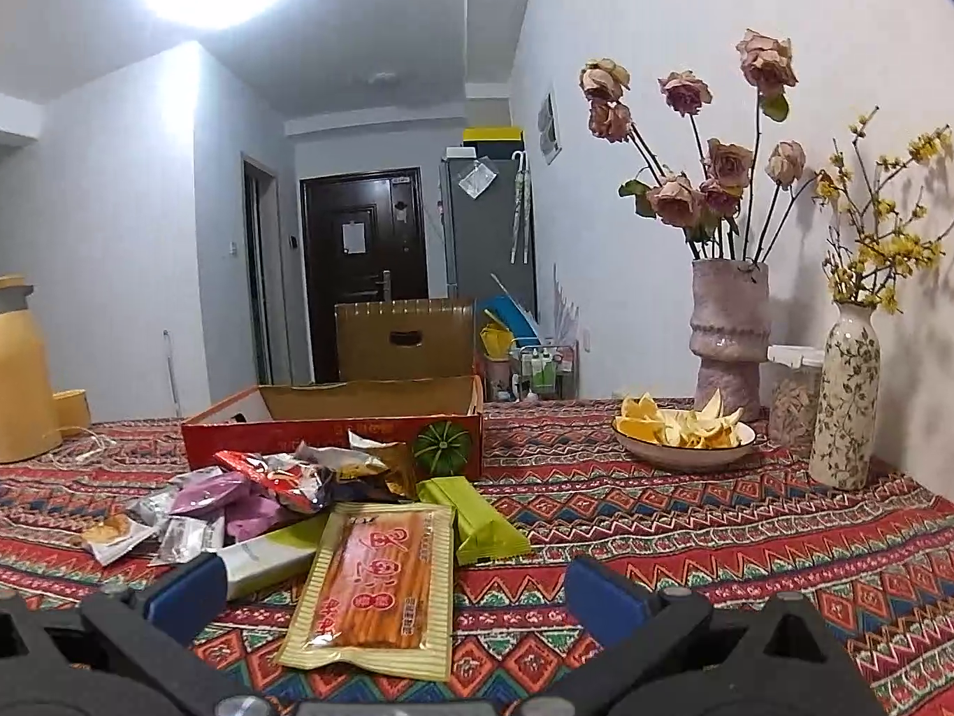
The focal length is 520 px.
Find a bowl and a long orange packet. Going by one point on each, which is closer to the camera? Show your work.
Bowl: at (683, 433), depth: about 49.6 cm
Long orange packet: at (372, 588), depth: about 31.3 cm
Depths: 31.3 < 49.6
Closer to the camera: long orange packet
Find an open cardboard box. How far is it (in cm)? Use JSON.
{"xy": [327, 430], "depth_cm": 52.8}
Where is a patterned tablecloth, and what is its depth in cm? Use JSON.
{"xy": [711, 560], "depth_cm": 32.1}
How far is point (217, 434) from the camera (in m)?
0.542
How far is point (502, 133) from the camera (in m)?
2.966
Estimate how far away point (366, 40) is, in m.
2.819
